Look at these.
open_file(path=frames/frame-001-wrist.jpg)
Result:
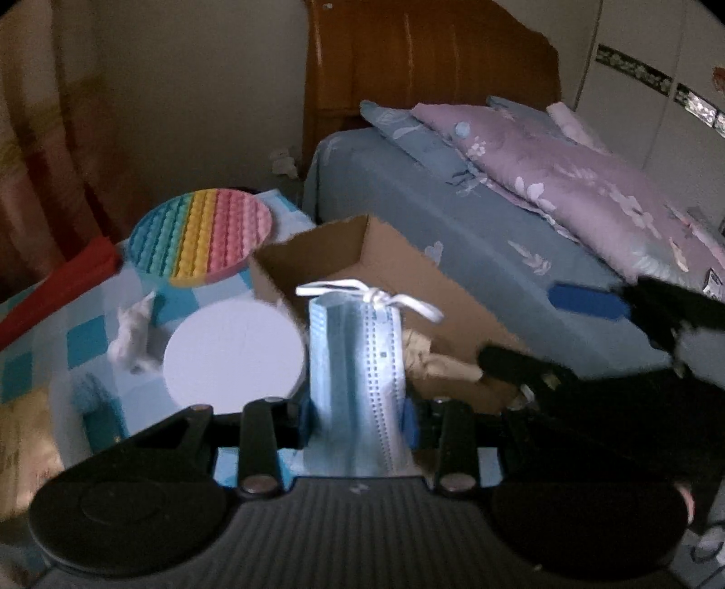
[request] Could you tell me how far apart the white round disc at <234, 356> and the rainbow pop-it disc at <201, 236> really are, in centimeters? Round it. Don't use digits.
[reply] twenty-four centimetres
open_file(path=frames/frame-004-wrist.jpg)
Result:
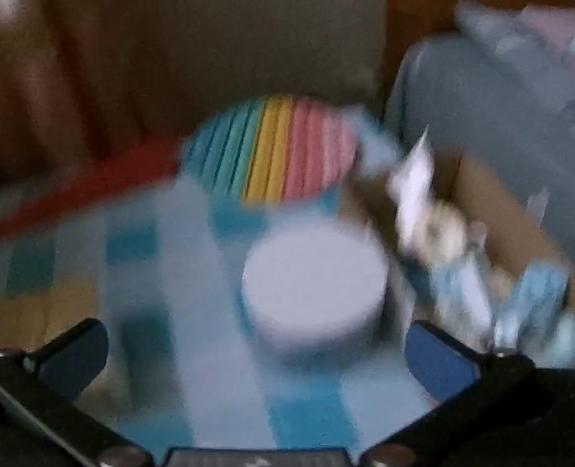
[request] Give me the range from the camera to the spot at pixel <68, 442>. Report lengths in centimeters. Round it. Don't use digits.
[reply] six centimetres
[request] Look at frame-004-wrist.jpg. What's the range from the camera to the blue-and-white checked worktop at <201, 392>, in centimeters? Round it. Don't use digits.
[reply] thirty-three centimetres
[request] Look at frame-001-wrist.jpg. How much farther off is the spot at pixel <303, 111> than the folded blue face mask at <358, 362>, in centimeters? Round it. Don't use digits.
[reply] eighty-nine centimetres
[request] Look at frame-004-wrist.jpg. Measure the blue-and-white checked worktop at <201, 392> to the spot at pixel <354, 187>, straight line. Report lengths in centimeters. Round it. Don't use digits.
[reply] twenty-one centimetres
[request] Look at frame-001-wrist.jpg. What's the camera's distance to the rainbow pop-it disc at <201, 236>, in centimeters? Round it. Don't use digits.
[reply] thirty-nine centimetres
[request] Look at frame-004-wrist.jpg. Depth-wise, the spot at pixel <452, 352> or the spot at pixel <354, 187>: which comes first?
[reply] the spot at pixel <452, 352>
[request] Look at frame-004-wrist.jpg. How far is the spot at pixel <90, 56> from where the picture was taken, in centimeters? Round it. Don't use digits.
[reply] sixty centimetres
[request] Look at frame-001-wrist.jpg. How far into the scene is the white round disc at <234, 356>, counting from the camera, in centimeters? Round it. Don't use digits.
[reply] twenty-one centimetres
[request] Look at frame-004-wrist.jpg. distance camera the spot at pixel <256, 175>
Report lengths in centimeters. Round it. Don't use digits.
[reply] fifty-one centimetres
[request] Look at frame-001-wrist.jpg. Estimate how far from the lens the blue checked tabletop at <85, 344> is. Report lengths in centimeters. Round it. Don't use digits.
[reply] twenty-seven centimetres
